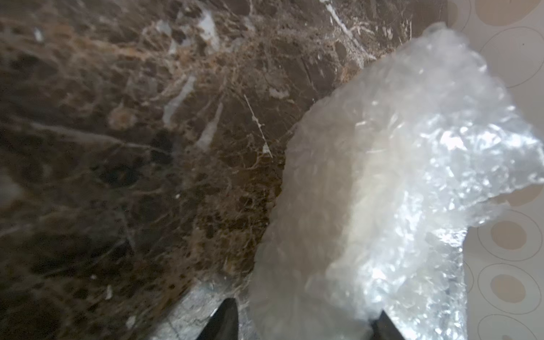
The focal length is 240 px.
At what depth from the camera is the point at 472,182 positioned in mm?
75

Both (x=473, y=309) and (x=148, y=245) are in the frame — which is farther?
(x=473, y=309)

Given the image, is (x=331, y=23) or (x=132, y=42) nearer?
(x=132, y=42)

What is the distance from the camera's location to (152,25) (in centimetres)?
9.9

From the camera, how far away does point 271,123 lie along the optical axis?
0.457ft

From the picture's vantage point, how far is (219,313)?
86 millimetres

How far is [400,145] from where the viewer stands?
71mm

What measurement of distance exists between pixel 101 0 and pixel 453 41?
0.390 feet

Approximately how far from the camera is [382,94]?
0.251 ft

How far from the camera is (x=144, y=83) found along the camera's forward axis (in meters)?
0.097

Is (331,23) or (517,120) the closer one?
(517,120)

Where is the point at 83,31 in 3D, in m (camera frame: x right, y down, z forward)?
(-0.060, -0.042, 0.086)

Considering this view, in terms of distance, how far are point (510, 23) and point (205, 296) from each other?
663 mm

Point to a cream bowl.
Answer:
(332, 220)

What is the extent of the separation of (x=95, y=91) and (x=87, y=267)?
0.054 meters

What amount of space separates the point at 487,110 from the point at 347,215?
57 millimetres

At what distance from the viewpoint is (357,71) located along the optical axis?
20.5cm

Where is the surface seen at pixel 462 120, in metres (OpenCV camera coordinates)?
(0.061, -0.015, 0.072)
